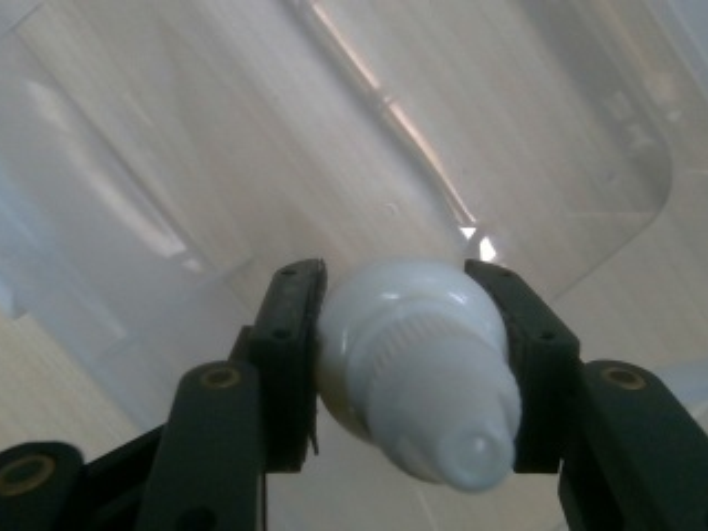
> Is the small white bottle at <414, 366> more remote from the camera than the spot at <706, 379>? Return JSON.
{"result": false}
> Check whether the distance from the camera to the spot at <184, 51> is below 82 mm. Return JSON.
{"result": false}
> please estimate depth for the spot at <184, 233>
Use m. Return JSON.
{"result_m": 0.191}
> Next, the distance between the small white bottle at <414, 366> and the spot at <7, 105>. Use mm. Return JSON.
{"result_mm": 197}
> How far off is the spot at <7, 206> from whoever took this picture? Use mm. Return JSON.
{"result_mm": 185}
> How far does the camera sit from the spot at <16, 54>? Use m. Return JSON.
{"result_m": 0.178}
